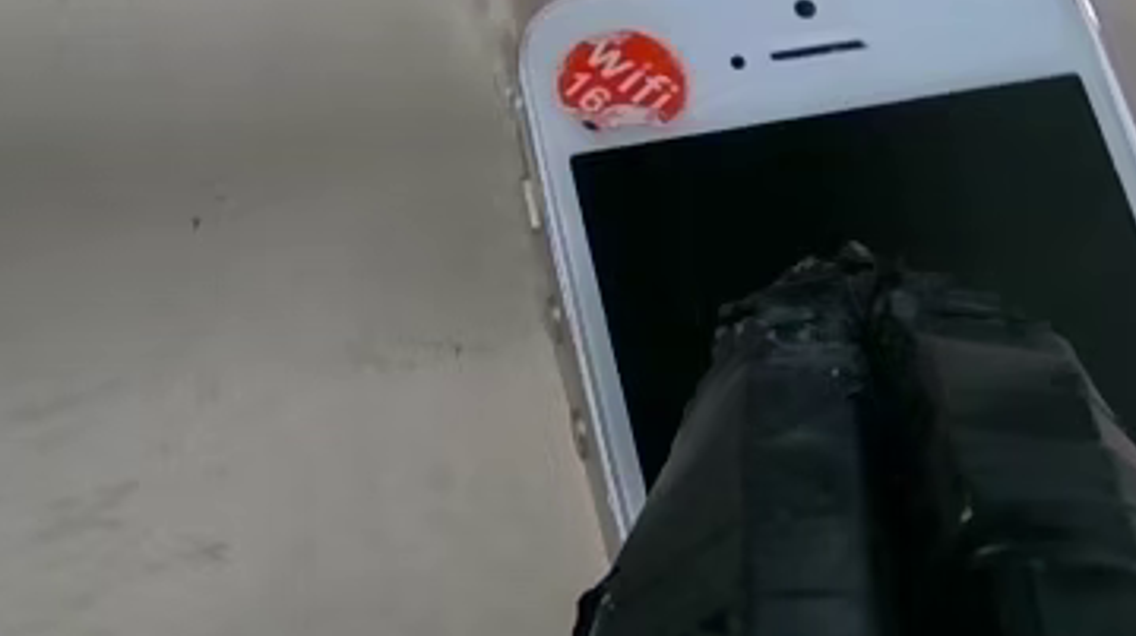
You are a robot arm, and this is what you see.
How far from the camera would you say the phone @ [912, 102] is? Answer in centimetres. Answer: 12.4cm from the camera.
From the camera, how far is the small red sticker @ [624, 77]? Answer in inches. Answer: 4.7in.
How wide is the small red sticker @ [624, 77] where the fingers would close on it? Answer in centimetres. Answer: 1.2cm, roughly.
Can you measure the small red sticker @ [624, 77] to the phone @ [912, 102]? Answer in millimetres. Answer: About 28mm apart.
